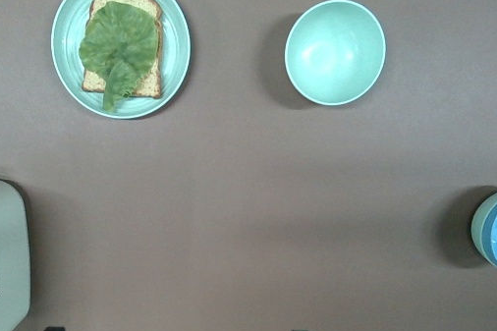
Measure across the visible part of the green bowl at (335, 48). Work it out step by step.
True size ≈ 13.4 cm
Edges: (285, 52), (385, 52)
Size in the image = 385 - 285 = 100 px
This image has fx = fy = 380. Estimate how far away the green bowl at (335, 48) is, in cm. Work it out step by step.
Distance = focal length · true size / size in the image = 380 · 13.4 / 100 = 50.9 cm
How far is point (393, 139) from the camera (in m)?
0.59
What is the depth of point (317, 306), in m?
0.65
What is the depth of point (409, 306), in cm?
64.6
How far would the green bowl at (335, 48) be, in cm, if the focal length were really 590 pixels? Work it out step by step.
Distance = focal length · true size / size in the image = 590 · 13.4 / 100 = 79.1 cm
